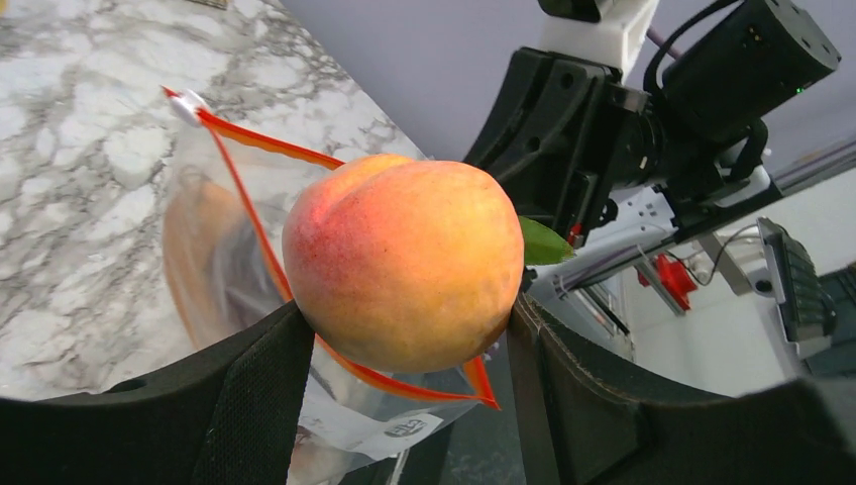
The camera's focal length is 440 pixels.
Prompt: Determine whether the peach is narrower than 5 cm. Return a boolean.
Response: false

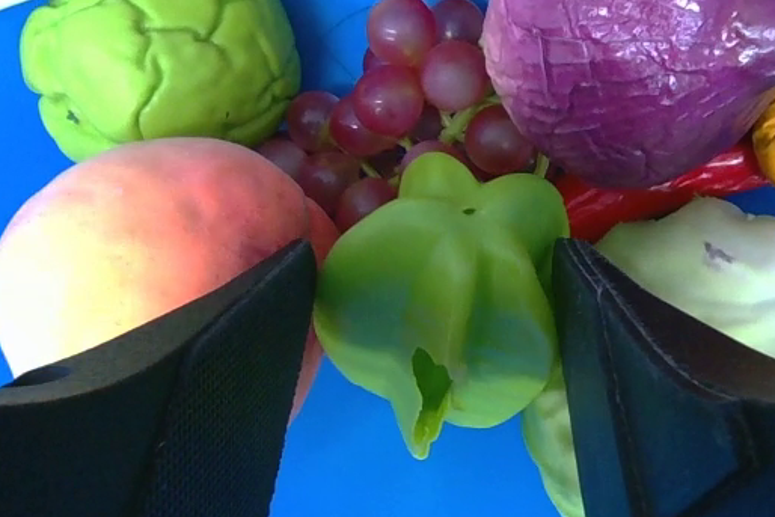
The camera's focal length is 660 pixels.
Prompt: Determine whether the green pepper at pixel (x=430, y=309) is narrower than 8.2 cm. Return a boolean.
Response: true

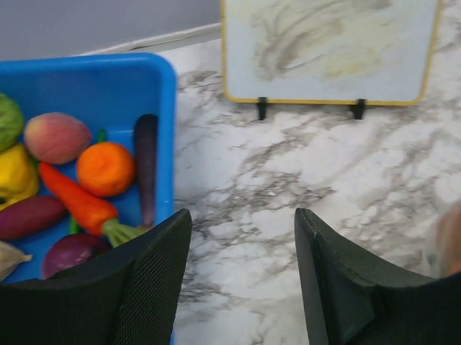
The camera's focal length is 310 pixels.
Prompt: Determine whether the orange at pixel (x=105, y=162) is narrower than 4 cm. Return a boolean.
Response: false

